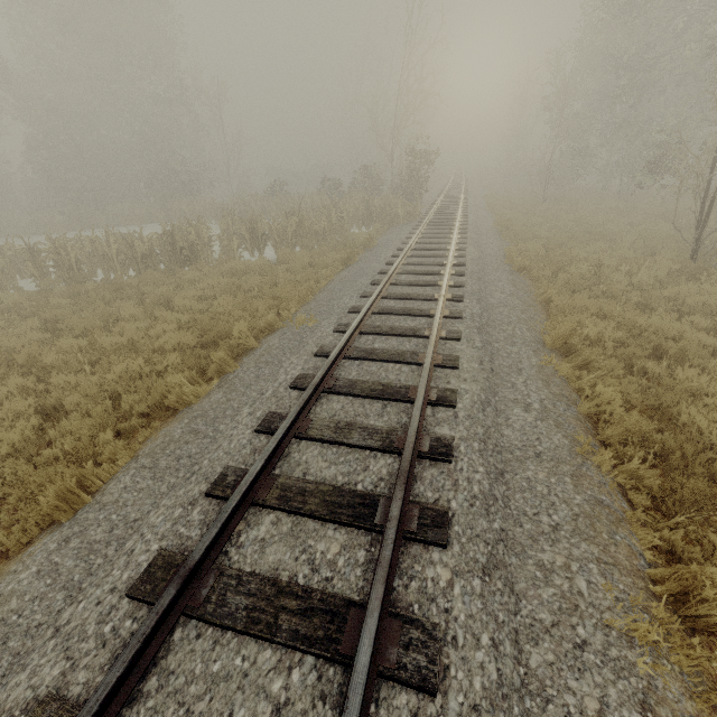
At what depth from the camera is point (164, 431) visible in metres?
5.22

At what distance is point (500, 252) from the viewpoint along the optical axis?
13055 millimetres

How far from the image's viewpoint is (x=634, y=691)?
7.88 ft

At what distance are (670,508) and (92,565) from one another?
590 centimetres

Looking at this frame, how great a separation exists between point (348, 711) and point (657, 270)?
13.3 m

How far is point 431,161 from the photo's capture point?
78.2ft

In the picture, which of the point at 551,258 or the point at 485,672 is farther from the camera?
the point at 551,258

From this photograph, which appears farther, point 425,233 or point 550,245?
point 425,233

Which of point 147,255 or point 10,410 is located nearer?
point 10,410

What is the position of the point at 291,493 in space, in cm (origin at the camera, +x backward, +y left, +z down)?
(-372, 69, 140)

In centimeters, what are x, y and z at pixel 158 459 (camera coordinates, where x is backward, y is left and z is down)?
(-455, 254, 129)

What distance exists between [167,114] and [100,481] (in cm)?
3425

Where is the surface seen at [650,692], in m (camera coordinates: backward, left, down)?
(-2.41, -1.96, 2.25)

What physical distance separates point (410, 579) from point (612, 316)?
762 cm

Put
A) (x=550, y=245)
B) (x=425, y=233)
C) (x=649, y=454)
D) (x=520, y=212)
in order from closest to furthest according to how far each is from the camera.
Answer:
(x=649, y=454) < (x=550, y=245) < (x=425, y=233) < (x=520, y=212)

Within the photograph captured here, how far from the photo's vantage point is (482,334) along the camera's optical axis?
6996 mm

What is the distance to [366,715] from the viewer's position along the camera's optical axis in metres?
2.19

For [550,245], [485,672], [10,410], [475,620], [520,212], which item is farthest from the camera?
[520,212]

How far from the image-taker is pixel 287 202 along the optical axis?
26.8m

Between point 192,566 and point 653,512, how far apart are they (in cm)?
487

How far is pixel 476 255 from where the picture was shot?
40.0ft

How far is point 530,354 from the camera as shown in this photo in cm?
638
